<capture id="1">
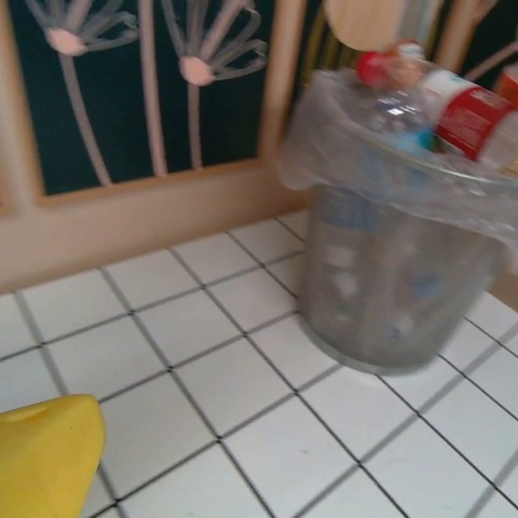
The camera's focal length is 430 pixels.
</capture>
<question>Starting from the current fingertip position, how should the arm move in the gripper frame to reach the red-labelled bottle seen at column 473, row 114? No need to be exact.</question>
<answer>0.14 metres to the right, 0.02 metres up and 0.31 metres forward in the gripper frame.</answer>
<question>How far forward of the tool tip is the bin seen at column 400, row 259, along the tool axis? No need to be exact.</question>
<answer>Roughly 0.30 metres ahead of the tips.</answer>
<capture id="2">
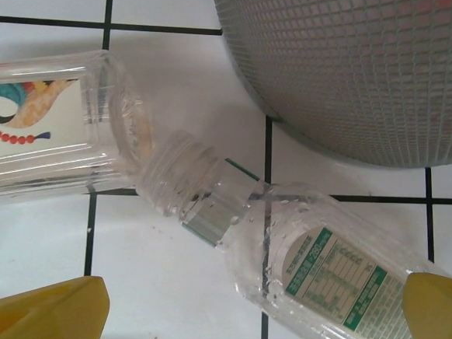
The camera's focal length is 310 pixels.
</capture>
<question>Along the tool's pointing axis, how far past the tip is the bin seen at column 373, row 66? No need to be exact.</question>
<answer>0.03 metres ahead.</answer>
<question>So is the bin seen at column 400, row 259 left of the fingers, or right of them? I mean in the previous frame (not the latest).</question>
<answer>The answer is right.</answer>
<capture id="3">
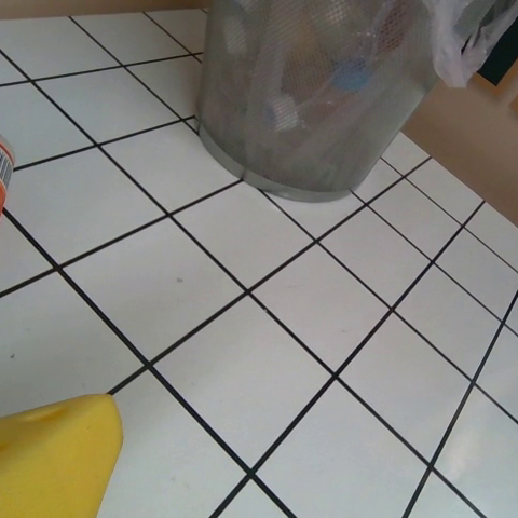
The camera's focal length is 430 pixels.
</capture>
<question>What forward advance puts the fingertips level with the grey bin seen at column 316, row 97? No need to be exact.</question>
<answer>Around 0.30 metres forward.</answer>
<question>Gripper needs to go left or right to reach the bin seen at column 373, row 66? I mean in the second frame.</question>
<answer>Right, no doubt.</answer>
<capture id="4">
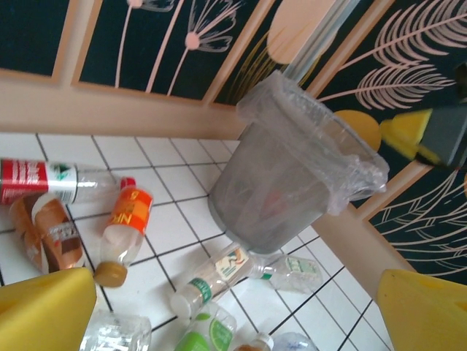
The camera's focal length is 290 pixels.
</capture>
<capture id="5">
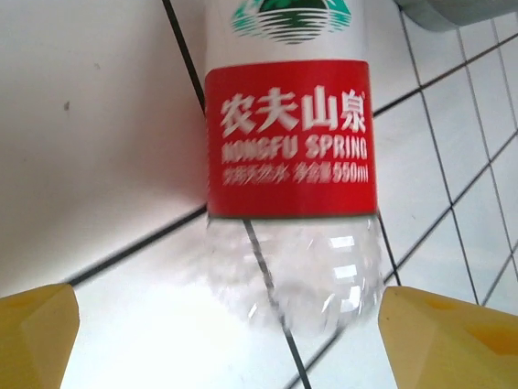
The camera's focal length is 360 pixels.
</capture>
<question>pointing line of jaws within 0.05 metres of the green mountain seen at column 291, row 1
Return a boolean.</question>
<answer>False</answer>
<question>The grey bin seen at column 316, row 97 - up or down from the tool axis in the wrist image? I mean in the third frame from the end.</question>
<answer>Up.</answer>
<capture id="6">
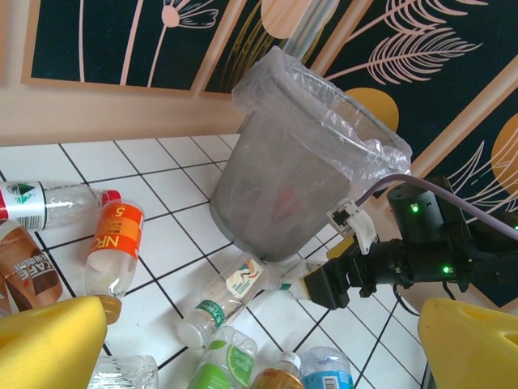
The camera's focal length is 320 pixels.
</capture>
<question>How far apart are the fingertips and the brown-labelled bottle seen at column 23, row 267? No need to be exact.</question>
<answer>Something like 0.33 metres.</answer>
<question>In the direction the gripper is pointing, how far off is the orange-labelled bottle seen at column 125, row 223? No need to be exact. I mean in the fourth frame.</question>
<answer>Looks like 0.28 metres.</answer>
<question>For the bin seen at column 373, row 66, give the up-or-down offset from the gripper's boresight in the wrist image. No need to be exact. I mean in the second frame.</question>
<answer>That's 0.06 metres up, gripper frame.</answer>
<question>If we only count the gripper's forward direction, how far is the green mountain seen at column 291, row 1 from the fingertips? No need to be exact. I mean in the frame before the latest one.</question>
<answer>0.06 metres from the fingertips.</answer>
